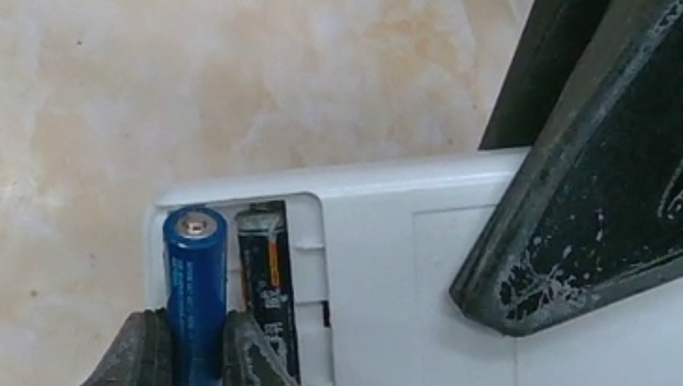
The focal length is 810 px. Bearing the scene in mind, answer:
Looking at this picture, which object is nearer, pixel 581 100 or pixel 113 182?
pixel 581 100

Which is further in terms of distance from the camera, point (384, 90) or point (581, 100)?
point (384, 90)

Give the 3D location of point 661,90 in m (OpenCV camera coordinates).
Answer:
(0.050, -0.016, 0.139)

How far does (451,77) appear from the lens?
1.225 ft

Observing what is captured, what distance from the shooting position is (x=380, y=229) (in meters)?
0.149

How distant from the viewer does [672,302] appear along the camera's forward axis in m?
0.156

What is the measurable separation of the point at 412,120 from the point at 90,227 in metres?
0.147

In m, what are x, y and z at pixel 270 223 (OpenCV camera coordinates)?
(-0.013, 0.006, 0.149)

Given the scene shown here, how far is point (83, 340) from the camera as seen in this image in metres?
0.301

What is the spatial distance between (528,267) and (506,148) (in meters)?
0.032

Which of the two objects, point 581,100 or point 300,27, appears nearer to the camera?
point 581,100

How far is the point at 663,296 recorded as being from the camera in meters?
0.156

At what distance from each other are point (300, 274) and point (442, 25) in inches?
9.64

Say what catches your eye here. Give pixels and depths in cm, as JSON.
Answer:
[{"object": "remote", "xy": [659, 360], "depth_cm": 15.8}, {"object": "blue battery", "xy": [193, 302], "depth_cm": 13.0}]

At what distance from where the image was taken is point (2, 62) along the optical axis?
29.3 cm

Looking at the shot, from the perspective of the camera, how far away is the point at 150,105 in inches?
12.44

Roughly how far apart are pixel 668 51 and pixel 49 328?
0.239 meters

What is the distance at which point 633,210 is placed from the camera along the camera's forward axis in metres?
0.143
